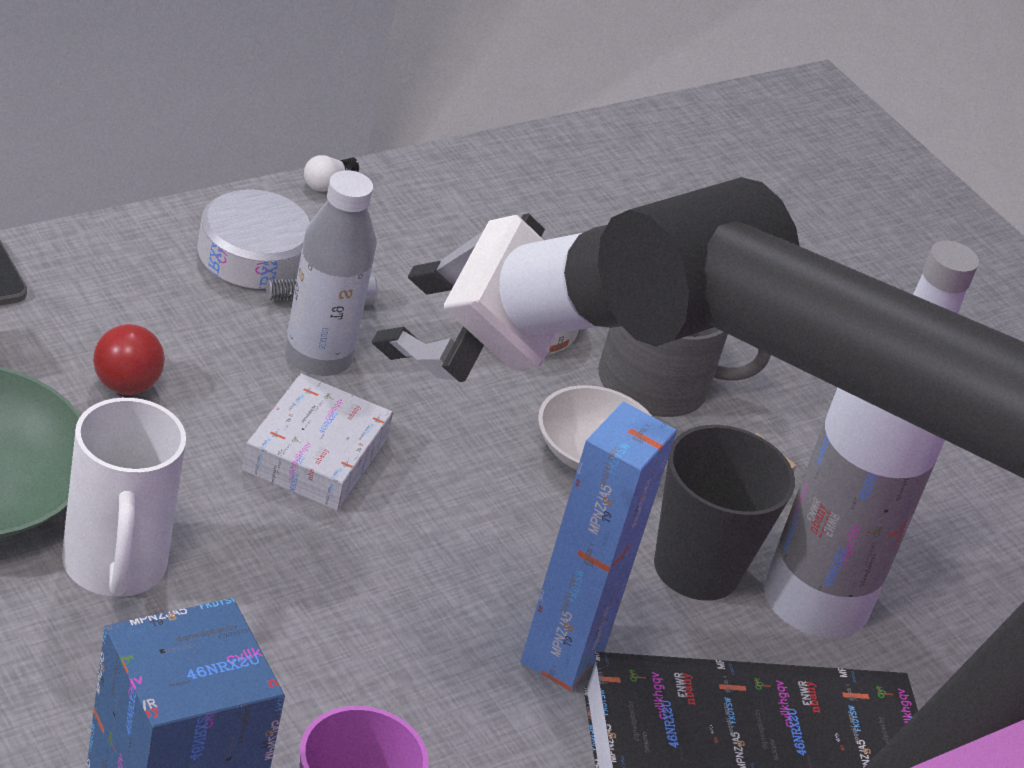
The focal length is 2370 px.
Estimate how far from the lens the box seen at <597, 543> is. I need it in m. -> 1.44 m
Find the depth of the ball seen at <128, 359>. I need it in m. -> 1.61 m
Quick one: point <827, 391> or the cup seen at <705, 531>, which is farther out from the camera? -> Point <827, 391>
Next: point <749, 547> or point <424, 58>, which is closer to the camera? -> Point <749, 547>
